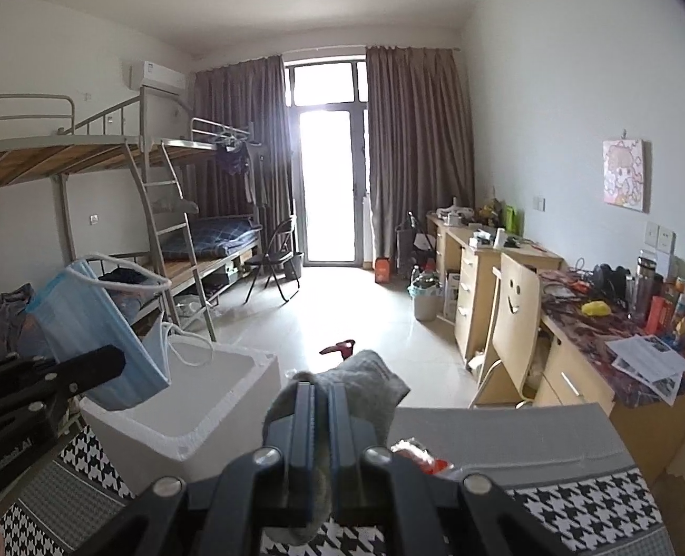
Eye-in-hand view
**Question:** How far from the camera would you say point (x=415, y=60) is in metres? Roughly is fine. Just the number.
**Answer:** 3.1

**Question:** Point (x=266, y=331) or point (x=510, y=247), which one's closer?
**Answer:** point (x=510, y=247)

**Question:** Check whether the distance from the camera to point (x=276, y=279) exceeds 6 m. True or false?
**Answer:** false

